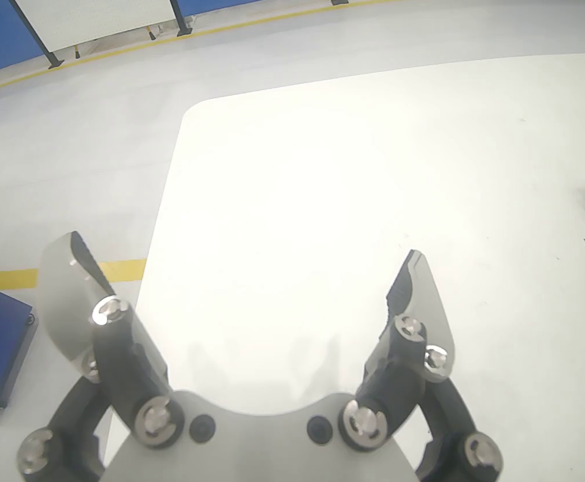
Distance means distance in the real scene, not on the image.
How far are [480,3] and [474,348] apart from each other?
10.681 feet

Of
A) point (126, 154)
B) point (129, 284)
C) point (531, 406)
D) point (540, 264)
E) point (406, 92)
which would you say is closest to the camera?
point (531, 406)

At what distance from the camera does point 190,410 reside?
0.062m

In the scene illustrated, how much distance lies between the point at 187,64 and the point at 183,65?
43 mm

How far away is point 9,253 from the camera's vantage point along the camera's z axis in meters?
1.263

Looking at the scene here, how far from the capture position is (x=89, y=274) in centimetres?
8.3

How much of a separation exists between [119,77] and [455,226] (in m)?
3.009

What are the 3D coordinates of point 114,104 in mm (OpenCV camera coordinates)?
(-1421, -1101, 2024)

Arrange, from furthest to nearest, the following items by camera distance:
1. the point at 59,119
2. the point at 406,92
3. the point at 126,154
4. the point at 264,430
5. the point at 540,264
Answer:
the point at 59,119 → the point at 126,154 → the point at 406,92 → the point at 540,264 → the point at 264,430

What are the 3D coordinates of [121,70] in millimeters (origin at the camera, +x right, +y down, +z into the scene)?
(-1600, -1614, 2362)

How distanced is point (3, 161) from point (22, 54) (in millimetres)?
1791

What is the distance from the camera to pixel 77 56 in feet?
8.581

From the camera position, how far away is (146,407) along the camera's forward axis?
5.9 centimetres

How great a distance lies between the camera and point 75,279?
0.081 meters

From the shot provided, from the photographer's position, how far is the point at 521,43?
1.890 metres

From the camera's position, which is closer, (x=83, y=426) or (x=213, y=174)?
(x=83, y=426)

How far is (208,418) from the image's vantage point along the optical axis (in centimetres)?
6.1

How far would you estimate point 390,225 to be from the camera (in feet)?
1.090

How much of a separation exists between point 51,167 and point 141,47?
1767mm

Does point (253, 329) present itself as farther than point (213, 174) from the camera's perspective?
No

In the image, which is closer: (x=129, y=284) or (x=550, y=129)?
(x=550, y=129)

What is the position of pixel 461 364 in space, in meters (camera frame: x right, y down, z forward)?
(0.143, 0.105, 0.244)

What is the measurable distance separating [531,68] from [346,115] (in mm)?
337
